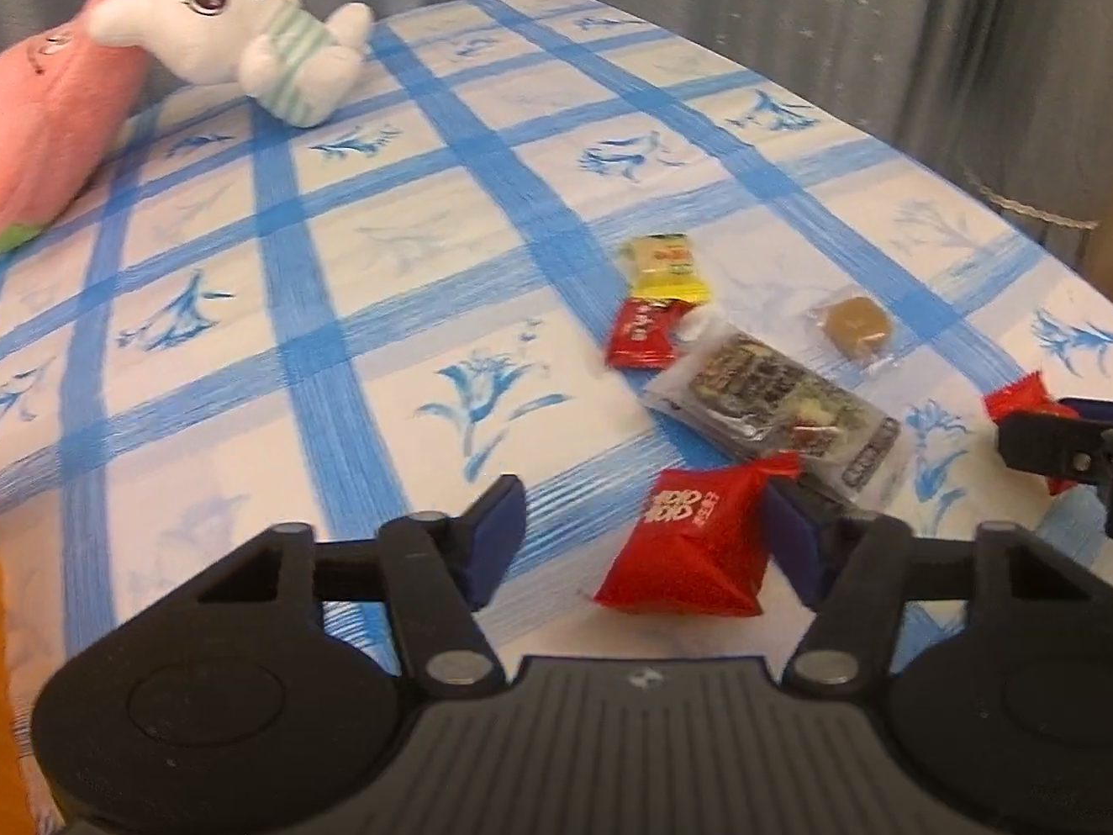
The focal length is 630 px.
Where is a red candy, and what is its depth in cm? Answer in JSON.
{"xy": [640, 340], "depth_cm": 22.4}
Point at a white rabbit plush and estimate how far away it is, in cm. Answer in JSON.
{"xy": [219, 21], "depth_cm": 27.2}
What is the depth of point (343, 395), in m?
0.214
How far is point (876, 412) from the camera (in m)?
0.195
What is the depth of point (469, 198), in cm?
30.2
